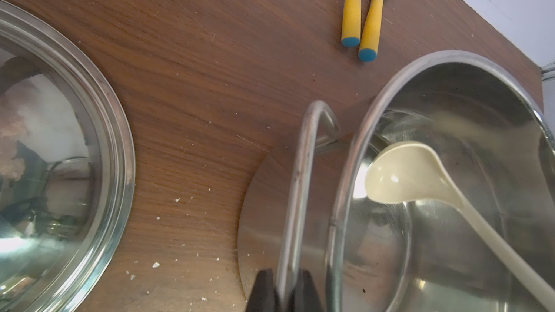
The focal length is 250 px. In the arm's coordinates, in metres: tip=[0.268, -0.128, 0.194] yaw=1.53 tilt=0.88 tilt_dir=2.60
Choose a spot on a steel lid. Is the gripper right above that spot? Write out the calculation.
Steel lid: at (31, 145)
Going straight down, the gripper lands at: (191, 227)
Gap right in the picture ≈ -0.128 m
Gap up in the picture ≈ 0.063 m
Picture right, in the arm's axes = (cos(yaw), sin(yaw)) = (cos(1.53), sin(1.53)) = (0.041, 0.999)
Picture up, in the arm's axes = (-sin(yaw), cos(yaw)) = (-0.999, 0.041)
Move = gap right × picture right + gap up × picture up = -0.128 × (0.041, 0.999) + 0.063 × (-0.999, 0.041) = (-0.068, -0.125) m
Goal = tip + move = (0.268, -0.128) + (-0.068, -0.125) = (0.200, -0.253) m
Distance to move = √((-0.068)² + (-0.125)²) = 0.142 m
Lined up (within 0.02 m)? 0.142 ≥ 0.02, so no
